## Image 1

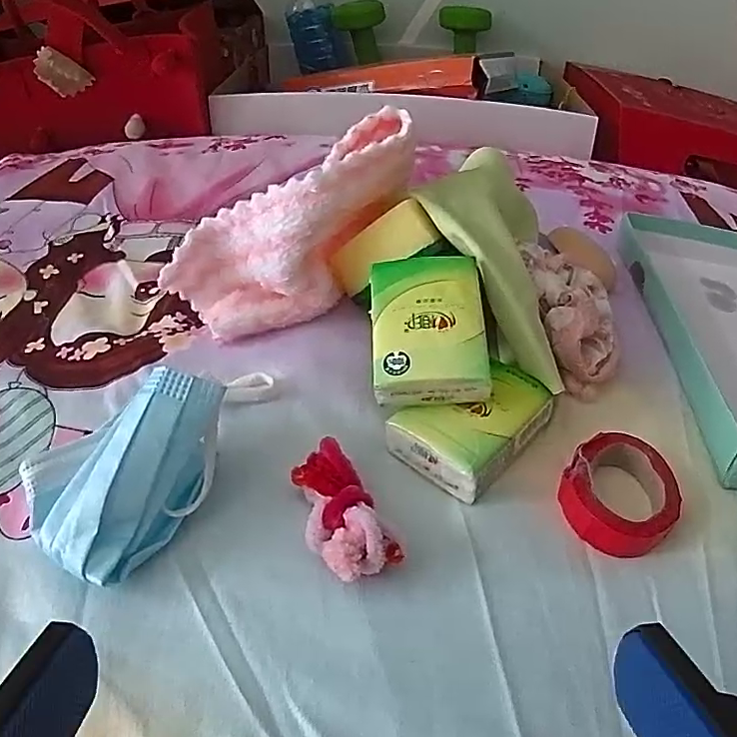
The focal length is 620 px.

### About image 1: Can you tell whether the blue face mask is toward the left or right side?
left

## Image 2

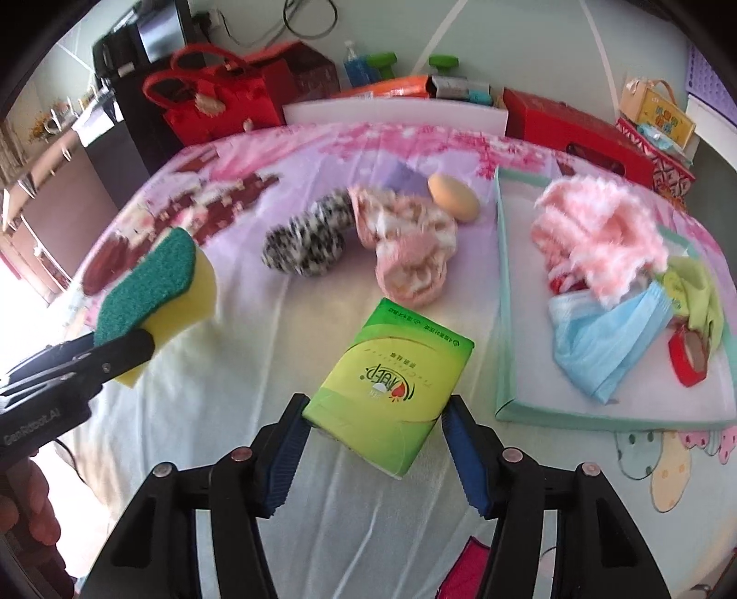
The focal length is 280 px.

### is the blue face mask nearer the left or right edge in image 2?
right

